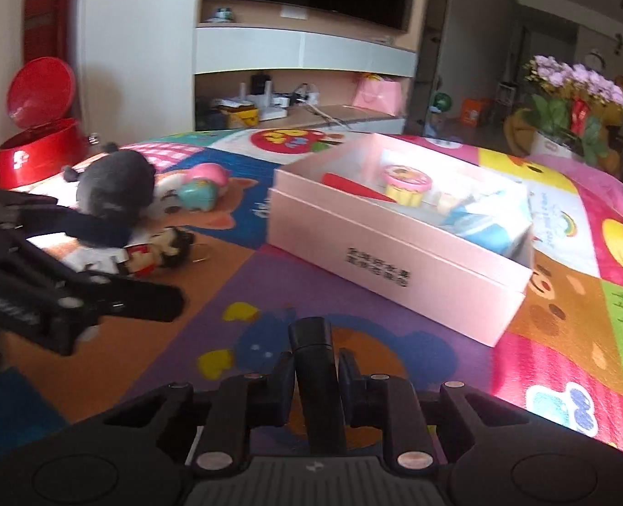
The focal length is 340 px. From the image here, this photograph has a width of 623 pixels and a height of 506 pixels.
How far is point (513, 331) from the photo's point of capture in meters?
0.227

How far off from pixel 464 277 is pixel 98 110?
1210 mm

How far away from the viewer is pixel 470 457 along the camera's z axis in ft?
0.166

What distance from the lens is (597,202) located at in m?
0.445

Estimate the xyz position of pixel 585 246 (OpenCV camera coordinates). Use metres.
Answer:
(0.395, -0.018, 0.376)

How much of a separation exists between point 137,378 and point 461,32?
413.6 centimetres

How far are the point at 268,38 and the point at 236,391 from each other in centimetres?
156.6

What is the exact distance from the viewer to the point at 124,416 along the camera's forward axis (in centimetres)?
6.7

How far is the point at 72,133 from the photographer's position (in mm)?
576

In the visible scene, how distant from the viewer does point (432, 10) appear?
6.536 ft

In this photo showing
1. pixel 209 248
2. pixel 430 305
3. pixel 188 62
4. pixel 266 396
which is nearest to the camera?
pixel 266 396

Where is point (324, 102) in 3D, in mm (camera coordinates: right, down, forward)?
(85, -1004, 2120)

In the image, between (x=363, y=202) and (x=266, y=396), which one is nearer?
(x=266, y=396)

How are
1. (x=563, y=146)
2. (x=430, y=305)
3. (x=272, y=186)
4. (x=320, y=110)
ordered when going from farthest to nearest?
1. (x=320, y=110)
2. (x=563, y=146)
3. (x=272, y=186)
4. (x=430, y=305)

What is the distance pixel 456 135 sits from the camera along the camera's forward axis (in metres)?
2.994

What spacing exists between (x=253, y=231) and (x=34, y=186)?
1.870ft

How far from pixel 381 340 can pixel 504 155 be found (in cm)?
52.0

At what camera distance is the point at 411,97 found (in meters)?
2.336

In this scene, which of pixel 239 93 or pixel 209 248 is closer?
pixel 209 248

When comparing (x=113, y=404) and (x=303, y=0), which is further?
(x=303, y=0)

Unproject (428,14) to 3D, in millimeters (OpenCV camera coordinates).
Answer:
(858, -1817, 1995)

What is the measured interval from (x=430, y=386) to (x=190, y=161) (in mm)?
401

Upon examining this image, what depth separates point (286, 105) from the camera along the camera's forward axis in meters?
1.862
